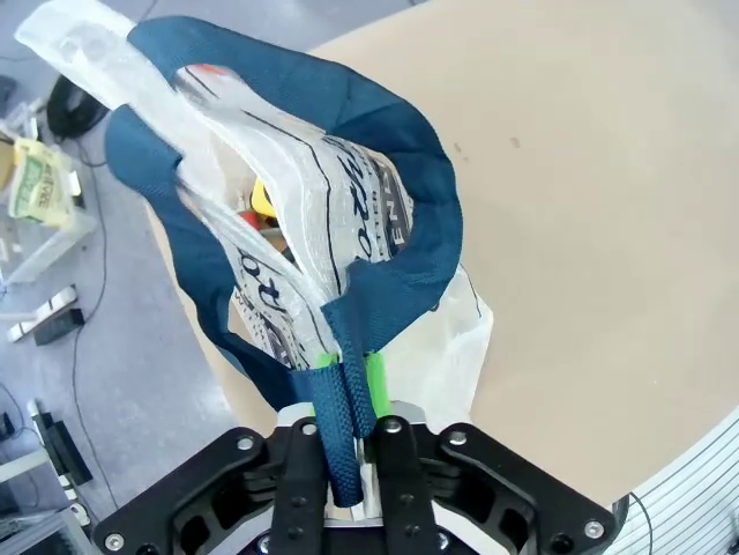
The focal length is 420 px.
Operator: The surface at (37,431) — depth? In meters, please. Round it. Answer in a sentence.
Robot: The scene depth at the surface at (37,431) is 1.41 m.
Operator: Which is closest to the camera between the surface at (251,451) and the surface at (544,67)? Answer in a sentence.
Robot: In the comparison between the surface at (251,451) and the surface at (544,67), the closer to the camera is the surface at (251,451).
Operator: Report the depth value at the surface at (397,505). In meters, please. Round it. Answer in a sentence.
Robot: The distance from the camera to the surface at (397,505) is 0.08 m.
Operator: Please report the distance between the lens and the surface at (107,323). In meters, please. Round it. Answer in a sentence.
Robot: From the viewpoint of this photo, the surface at (107,323) is 1.38 m away.
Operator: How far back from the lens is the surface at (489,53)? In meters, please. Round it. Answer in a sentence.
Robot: The range from the camera to the surface at (489,53) is 0.38 m.
